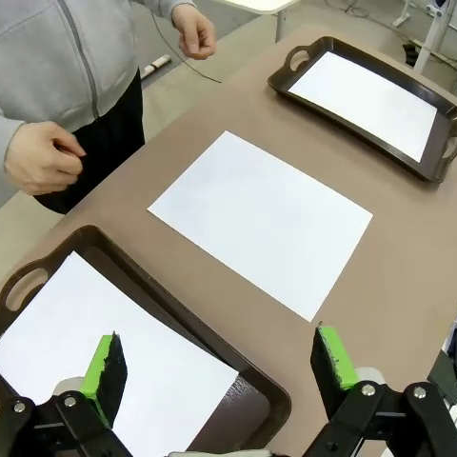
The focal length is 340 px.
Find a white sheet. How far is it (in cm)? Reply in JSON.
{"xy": [269, 221], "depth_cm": 51.9}
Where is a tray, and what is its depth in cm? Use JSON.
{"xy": [254, 408], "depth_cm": 39.2}
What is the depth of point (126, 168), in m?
0.574
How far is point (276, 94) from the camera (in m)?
0.649
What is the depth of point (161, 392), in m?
0.404
